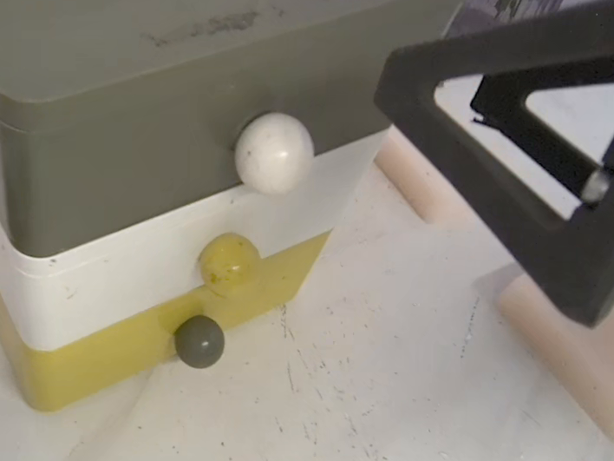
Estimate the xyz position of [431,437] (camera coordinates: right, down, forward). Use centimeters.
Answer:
(7.2, 12.1, 39.3)

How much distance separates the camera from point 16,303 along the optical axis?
23.8cm

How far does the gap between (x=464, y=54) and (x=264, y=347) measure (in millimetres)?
251

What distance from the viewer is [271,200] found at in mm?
287

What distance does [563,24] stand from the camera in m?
0.16

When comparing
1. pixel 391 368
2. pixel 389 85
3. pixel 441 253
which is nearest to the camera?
pixel 389 85

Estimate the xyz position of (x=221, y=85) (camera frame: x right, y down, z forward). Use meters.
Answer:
(-0.030, -0.046, 0.208)

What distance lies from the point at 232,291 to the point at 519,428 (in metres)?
0.23

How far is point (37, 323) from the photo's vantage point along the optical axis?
23.9cm

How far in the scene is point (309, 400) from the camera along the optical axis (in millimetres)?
377

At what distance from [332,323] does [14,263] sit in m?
0.25

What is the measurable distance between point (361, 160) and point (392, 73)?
5.11 inches

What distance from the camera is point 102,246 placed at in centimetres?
22.7

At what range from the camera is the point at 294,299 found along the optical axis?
1.377 ft

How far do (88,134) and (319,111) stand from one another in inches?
4.22

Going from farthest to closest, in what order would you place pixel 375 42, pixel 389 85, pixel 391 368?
1. pixel 391 368
2. pixel 375 42
3. pixel 389 85

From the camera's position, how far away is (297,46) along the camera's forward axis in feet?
0.72

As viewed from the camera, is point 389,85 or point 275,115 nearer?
point 389,85

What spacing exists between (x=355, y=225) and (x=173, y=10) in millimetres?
286

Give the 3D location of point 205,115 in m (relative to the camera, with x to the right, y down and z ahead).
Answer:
(-0.037, -0.038, 0.213)

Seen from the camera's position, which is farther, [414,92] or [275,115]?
[275,115]

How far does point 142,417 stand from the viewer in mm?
331

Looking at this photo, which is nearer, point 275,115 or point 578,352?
point 275,115
